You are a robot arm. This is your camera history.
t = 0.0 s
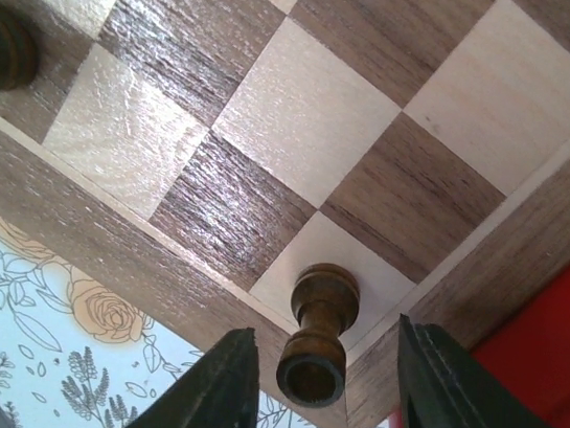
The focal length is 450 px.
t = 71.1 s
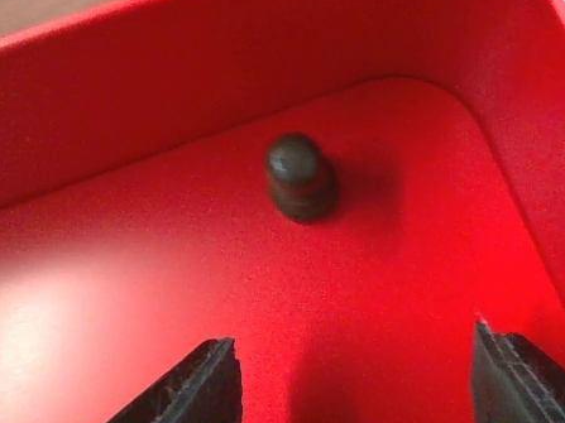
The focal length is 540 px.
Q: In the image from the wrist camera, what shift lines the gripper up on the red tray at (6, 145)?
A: 2.5 inches left, then 1.4 inches up.
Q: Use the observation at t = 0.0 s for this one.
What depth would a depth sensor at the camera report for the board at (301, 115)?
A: Approximately 3.9 inches.
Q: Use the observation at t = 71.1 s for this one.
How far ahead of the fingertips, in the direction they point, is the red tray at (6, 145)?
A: Approximately 0.6 inches.
